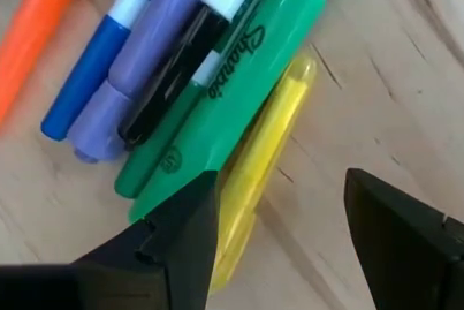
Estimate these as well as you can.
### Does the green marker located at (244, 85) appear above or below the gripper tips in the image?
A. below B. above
B.

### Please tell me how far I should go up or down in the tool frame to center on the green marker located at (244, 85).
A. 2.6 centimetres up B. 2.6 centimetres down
A.

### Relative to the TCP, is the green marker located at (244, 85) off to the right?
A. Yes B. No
B.

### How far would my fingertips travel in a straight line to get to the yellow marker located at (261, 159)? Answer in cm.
1.5 centimetres

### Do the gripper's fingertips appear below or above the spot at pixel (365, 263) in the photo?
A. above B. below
A.

